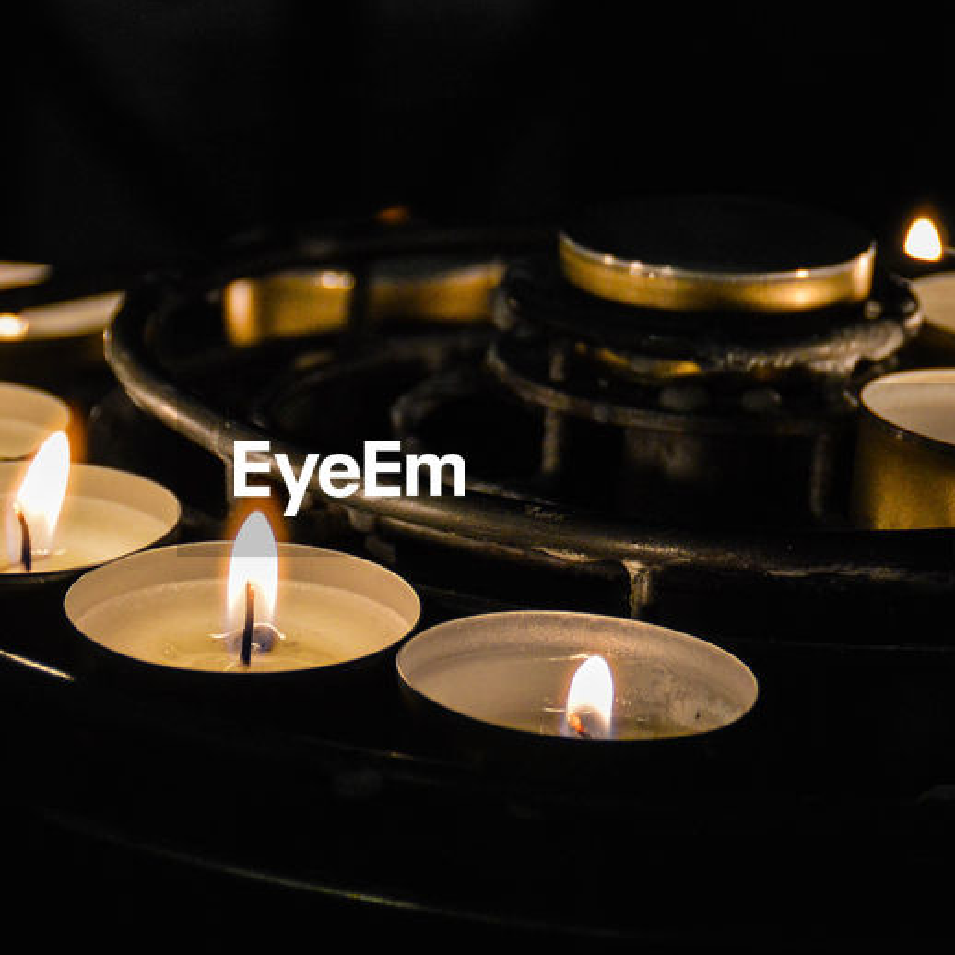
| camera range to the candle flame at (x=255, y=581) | 13 in |
